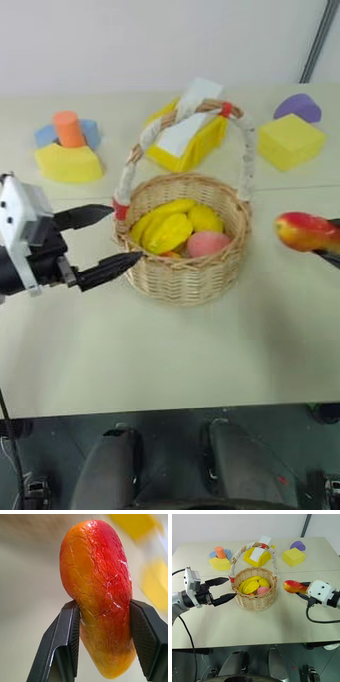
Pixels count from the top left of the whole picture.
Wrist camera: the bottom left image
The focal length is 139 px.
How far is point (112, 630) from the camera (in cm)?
8.0
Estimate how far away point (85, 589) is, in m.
0.078
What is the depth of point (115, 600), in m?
0.078
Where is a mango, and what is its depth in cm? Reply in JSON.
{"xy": [97, 594], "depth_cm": 7.7}
